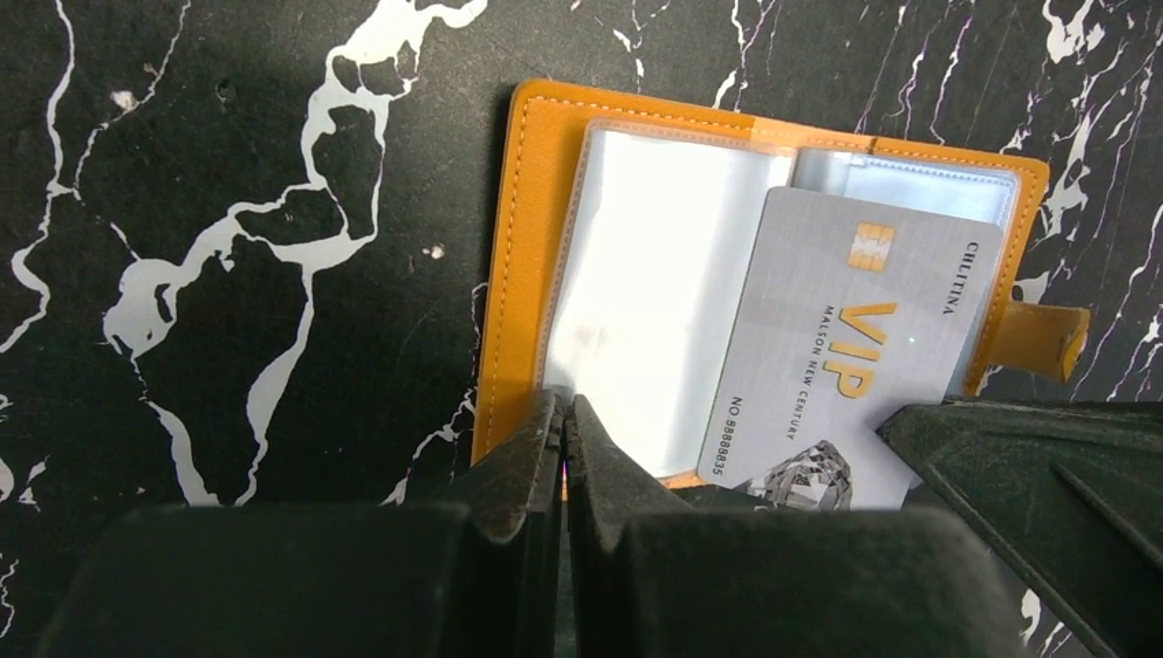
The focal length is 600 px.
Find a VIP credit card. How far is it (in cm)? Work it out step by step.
Pixel: (870, 274)
Edges: (733, 326), (948, 381)
Apparent size = √((948 - 733)² + (381 - 326)²) = 222 px
True size ≈ 5.4 cm
Distance = focal length · true size / apparent size = 600 · 5.4 / 222 = 14.6 cm
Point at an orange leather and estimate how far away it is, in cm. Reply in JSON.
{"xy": [554, 108], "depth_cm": 12.7}
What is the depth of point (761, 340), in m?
0.16
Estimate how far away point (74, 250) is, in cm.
10.8
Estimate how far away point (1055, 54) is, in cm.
17.7
